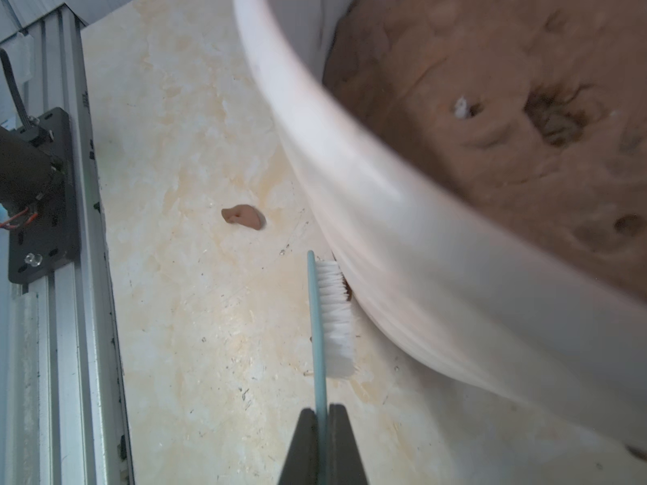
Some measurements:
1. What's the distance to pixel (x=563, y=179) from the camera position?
8.0 cm
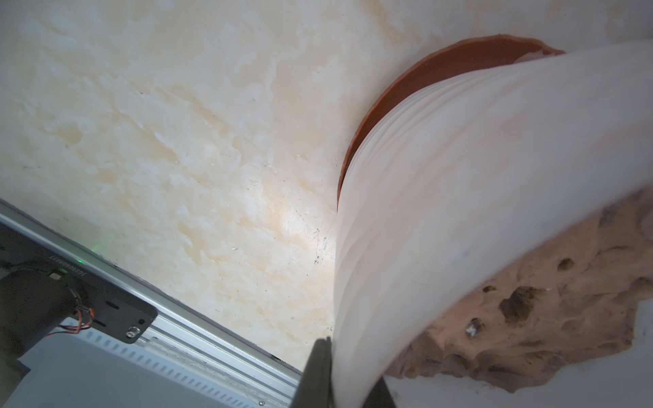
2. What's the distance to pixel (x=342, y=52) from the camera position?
16.4 cm
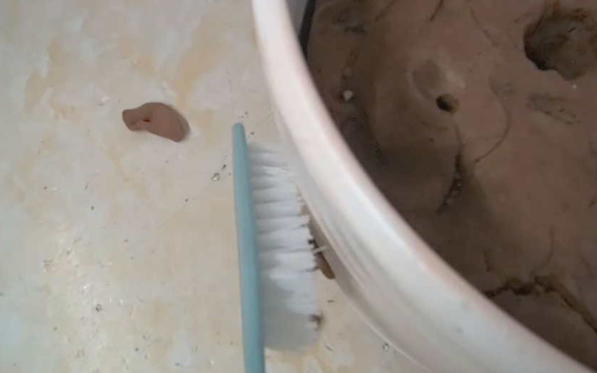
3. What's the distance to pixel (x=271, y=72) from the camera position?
10.2 cm
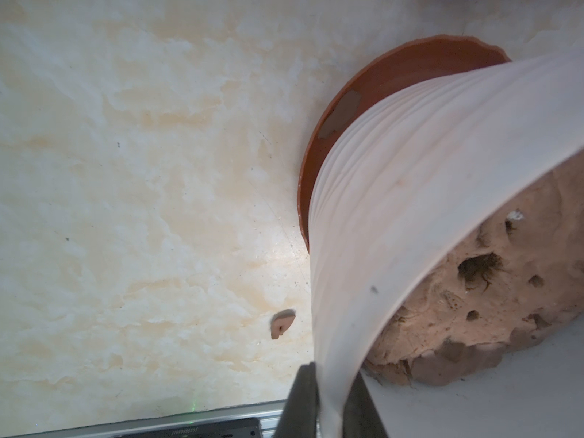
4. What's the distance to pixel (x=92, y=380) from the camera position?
30.7 cm
